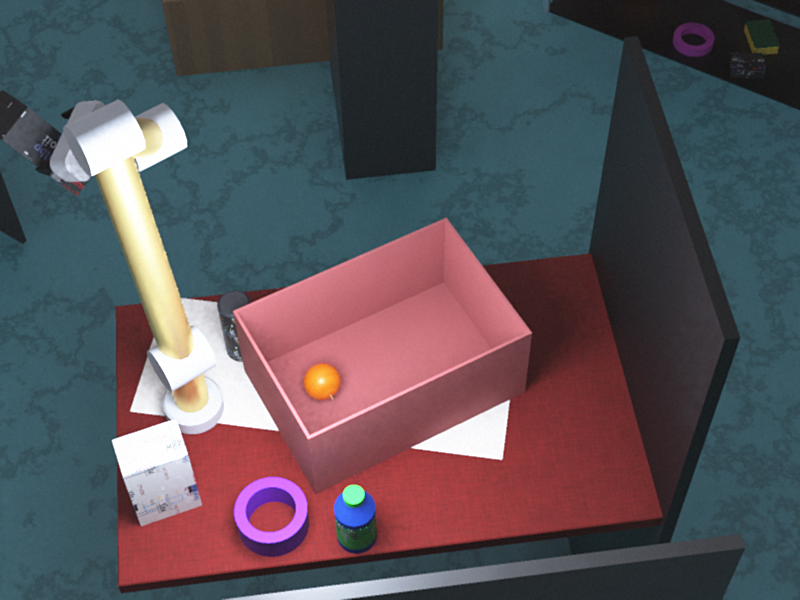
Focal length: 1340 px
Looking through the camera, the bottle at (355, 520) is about 6 ft away.
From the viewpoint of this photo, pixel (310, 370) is 7 ft away.
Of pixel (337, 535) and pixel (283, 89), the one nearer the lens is pixel (337, 535).
